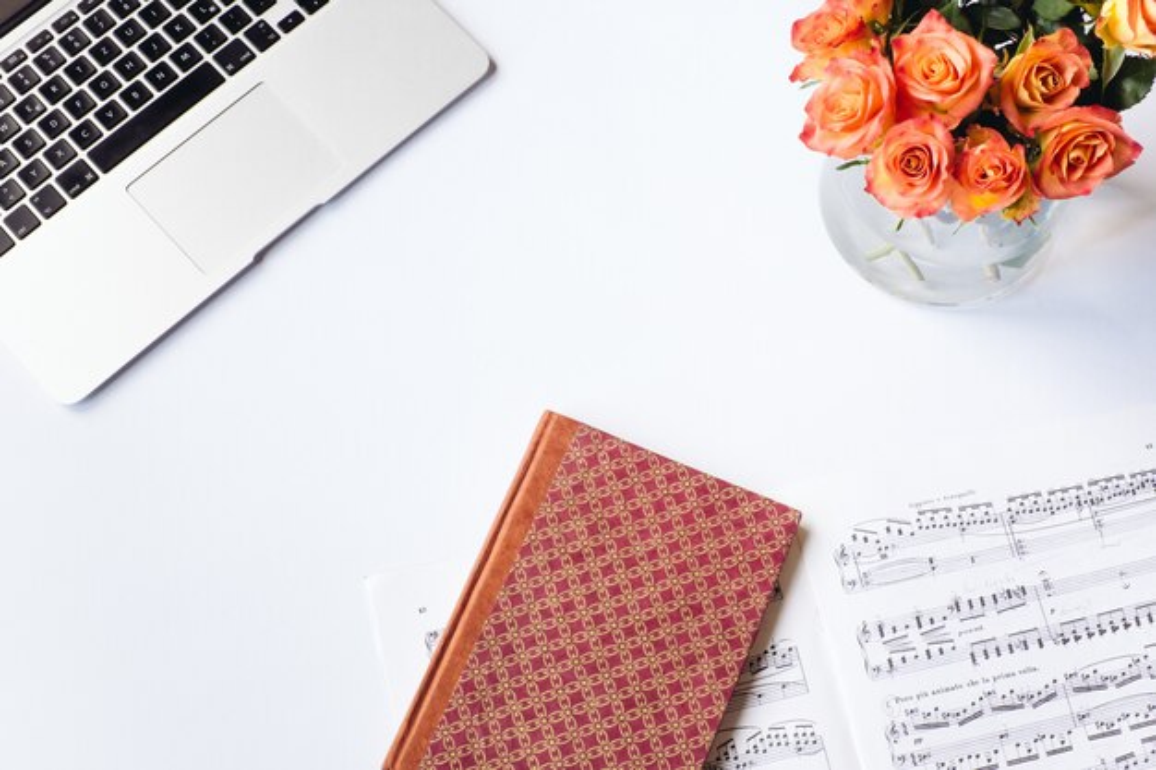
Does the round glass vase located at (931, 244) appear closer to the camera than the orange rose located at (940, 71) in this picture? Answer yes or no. no
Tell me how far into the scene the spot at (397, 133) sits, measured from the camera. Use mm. 1206 millimetres
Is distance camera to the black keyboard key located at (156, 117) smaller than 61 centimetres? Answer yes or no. no
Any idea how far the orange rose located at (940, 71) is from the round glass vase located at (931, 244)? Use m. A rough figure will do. 0.21 metres
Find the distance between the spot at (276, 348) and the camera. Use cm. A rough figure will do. 119 centimetres
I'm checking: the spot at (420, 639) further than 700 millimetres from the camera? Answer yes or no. yes
